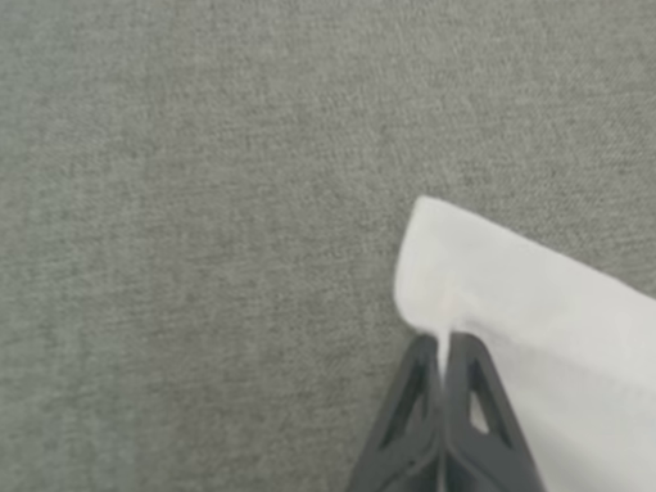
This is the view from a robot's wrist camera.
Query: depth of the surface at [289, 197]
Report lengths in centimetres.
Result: Depth: 12.0 centimetres.
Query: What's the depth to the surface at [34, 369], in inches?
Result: Depth: 4.3 inches.
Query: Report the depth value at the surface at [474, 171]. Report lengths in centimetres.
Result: About 11.8 centimetres.
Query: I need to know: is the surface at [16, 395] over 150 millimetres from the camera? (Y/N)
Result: N
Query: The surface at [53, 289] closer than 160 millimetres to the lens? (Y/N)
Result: Y
